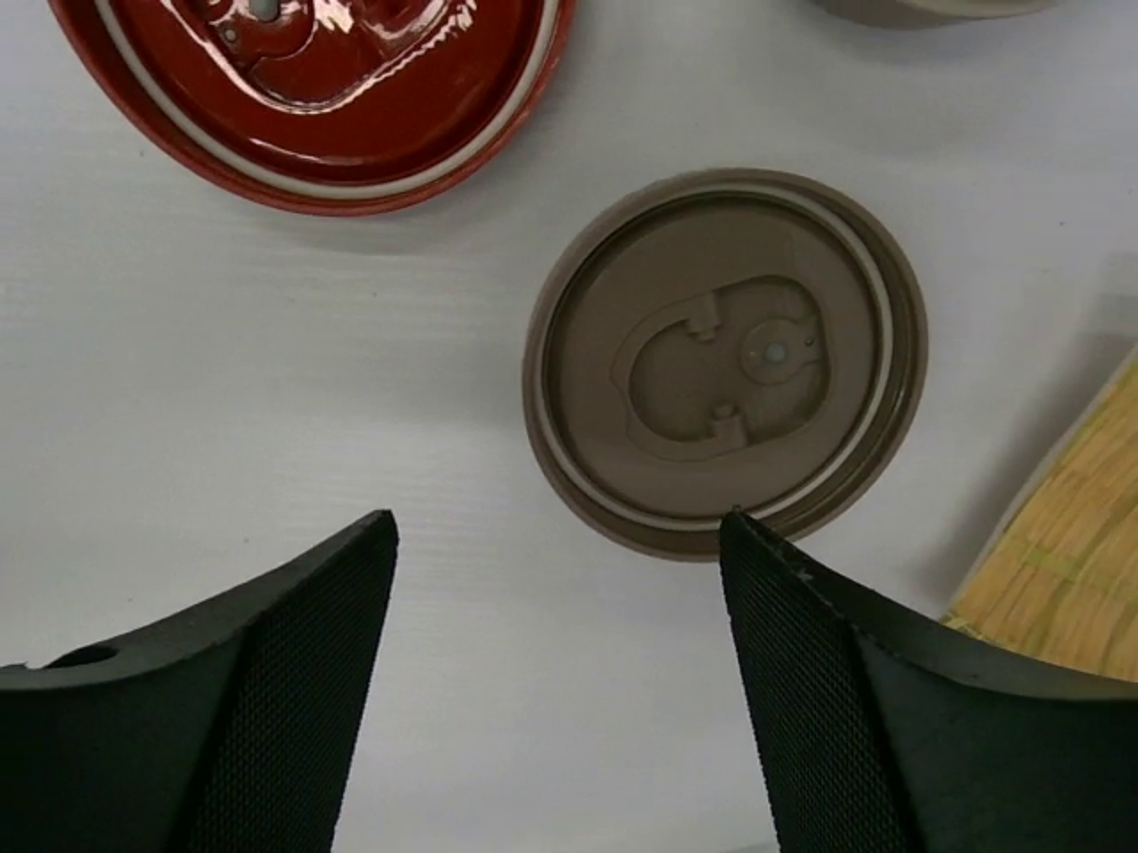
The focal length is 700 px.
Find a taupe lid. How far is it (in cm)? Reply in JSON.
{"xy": [724, 350], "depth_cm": 20.9}
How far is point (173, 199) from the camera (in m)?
0.18
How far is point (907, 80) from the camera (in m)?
0.19
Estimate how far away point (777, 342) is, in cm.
20.8
